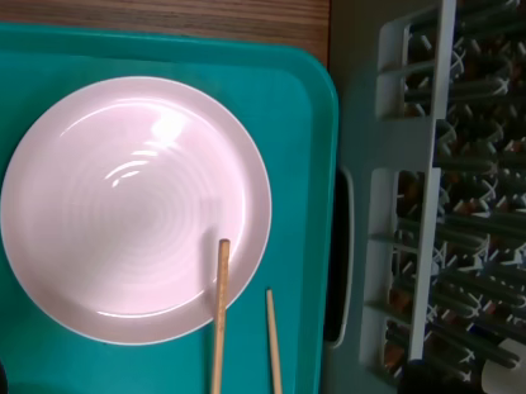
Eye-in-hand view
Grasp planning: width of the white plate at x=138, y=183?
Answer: 7 in
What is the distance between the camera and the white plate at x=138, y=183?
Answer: 12 in
